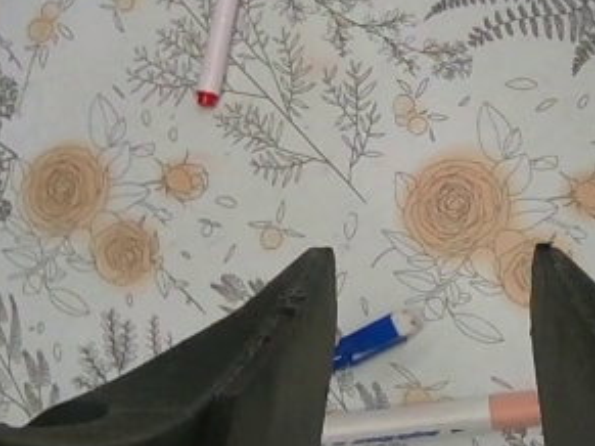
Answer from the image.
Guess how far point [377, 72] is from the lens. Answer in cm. 33.6 centimetres
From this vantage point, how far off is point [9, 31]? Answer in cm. 39.3 centimetres
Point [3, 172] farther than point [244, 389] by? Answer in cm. 29.4 centimetres
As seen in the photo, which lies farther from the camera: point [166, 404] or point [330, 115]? point [330, 115]
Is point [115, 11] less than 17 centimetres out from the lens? no
